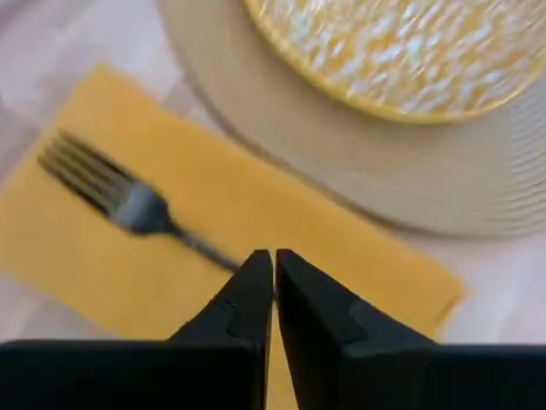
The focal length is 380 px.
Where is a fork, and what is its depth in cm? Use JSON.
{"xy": [119, 200], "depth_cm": 19.8}
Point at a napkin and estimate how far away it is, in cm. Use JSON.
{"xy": [202, 178], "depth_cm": 20.7}
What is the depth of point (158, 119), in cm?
21.4
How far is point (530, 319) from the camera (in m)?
0.241
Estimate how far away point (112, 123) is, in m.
0.208
